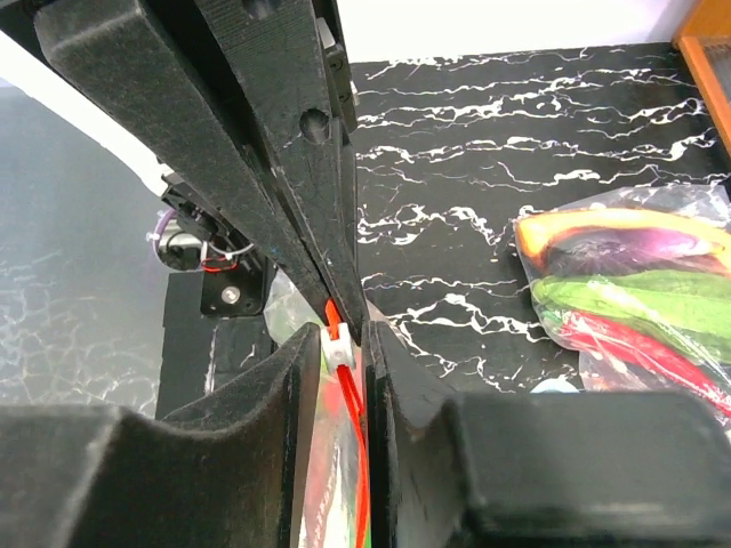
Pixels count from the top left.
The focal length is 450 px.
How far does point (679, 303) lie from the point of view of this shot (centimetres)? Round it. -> Approximately 40 centimetres.
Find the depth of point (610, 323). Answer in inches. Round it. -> Approximately 16 inches.
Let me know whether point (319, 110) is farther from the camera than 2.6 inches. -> Yep.
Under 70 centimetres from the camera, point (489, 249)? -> Yep.
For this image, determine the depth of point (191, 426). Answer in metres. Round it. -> Approximately 0.04 metres.
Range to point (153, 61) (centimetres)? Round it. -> Approximately 9 centimetres.
